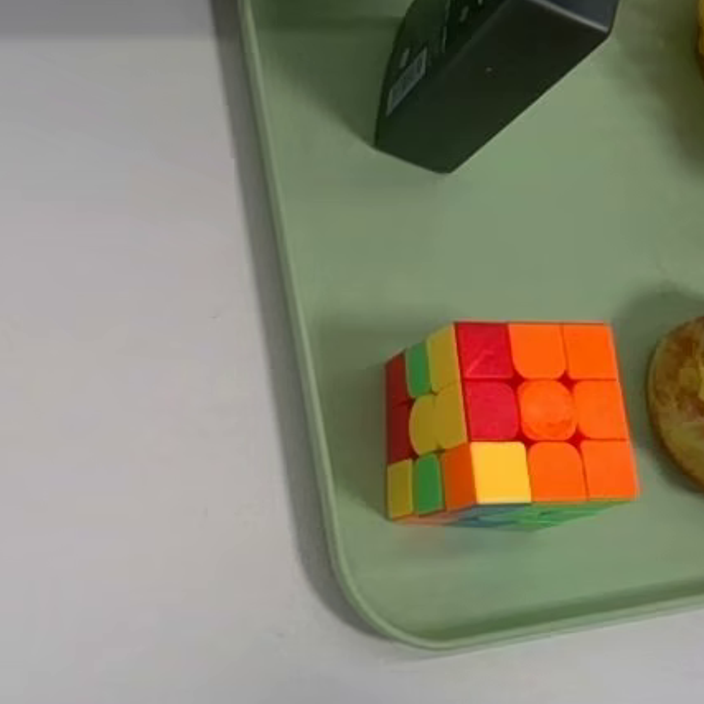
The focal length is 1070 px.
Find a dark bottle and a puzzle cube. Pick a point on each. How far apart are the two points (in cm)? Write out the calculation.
Dark bottle: at (508, 18), depth ≈ 30.8 cm
Puzzle cube: at (508, 422), depth ≈ 31.0 cm
Offset across the image ≈ 11.7 cm
Depth offset = 31.0 - 30.8 = 0.2 cm
Distance = √(offset across the image² + depth offset²) = √(11.7² + 0.2²) = 11.7 cm
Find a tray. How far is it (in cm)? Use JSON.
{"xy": [625, 200], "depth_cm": 41.7}
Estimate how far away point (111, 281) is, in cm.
35.3
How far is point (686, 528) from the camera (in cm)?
38.0
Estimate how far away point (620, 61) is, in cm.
43.8
